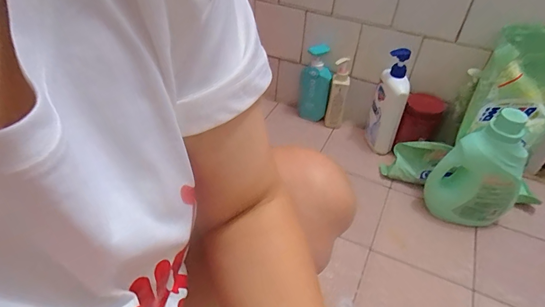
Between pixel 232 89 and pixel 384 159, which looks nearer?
pixel 232 89

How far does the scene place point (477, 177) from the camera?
0.674 m

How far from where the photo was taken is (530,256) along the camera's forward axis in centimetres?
70.2

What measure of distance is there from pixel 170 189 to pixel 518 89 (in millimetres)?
798

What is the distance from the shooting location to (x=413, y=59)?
2.613 feet

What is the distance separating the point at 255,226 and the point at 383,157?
2.273 feet

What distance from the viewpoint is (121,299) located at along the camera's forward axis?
7.08 inches

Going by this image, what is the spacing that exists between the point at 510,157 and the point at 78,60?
699 mm

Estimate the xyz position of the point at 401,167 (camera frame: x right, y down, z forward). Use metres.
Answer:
(0.302, 0.034, 0.815)

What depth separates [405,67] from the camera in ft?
2.581

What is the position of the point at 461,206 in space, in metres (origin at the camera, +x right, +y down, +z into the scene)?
(0.389, 0.108, 0.719)

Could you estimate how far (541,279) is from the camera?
665mm

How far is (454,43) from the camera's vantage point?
2.450 ft

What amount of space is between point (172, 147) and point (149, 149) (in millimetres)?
19

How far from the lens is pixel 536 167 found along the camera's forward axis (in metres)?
0.837

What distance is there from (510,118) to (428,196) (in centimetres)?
24.2

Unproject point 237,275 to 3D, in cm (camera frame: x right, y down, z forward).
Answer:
(-2.7, 9.3, 26.7)

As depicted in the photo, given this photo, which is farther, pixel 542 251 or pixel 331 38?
pixel 331 38

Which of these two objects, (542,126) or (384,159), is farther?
(384,159)

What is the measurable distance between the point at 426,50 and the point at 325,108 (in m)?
0.285

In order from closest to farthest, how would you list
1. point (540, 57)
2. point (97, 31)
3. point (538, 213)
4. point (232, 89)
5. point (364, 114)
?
1. point (97, 31)
2. point (232, 89)
3. point (540, 57)
4. point (538, 213)
5. point (364, 114)

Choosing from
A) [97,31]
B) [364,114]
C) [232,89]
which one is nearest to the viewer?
[97,31]

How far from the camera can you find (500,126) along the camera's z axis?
61.7cm
